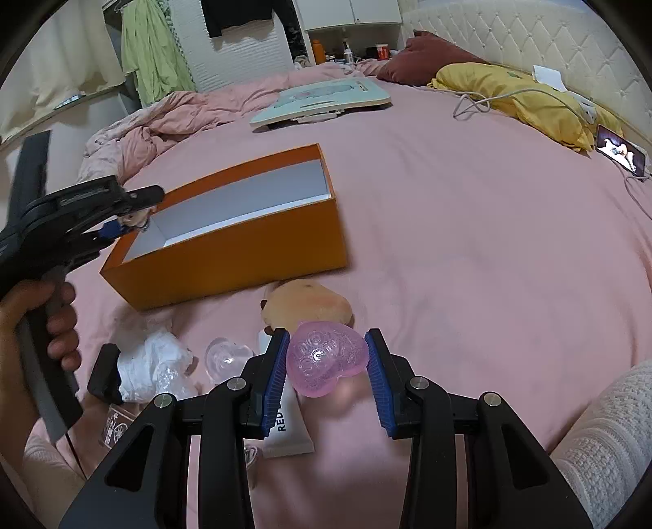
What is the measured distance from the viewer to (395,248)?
204mm

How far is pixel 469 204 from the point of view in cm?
22.2

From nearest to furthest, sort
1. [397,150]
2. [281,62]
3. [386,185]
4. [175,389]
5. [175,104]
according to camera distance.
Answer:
[175,389] → [386,185] → [397,150] → [175,104] → [281,62]

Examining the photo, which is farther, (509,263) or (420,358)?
(509,263)

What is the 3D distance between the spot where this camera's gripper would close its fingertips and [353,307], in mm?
52

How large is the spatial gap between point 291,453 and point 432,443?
9.7 centimetres

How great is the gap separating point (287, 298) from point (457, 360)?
11.6cm

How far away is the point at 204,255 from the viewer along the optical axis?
0.178 m

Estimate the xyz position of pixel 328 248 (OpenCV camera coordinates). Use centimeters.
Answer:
(0.3, -1.8, 18.6)

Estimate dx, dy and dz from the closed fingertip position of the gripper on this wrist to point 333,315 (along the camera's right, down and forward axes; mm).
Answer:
(5, -11, 16)

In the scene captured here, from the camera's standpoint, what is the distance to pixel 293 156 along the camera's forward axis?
25.2cm

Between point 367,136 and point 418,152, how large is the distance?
116mm

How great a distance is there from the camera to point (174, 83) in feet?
3.016

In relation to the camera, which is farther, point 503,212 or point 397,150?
point 397,150

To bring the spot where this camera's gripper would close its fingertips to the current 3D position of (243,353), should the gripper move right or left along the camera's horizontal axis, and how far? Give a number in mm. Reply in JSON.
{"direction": "left", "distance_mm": 59}

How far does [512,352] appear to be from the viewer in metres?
0.121

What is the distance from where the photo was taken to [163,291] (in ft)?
0.661

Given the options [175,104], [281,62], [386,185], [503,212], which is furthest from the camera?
[281,62]

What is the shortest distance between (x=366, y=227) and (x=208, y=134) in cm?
89.7

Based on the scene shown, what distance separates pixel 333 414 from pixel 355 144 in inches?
15.27

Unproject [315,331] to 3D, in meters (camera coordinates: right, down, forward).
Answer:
(-0.004, 0.028, 0.114)

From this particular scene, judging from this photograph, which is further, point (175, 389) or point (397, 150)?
point (397, 150)

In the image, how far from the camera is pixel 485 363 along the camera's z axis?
0.123 metres

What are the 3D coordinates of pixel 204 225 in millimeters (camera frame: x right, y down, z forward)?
(-157, -62, 298)

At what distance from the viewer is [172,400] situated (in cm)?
6.1

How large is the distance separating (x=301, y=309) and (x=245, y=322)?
59 millimetres

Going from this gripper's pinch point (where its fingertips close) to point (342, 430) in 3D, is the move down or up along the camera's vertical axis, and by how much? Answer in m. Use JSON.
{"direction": "down", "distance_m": 0.052}
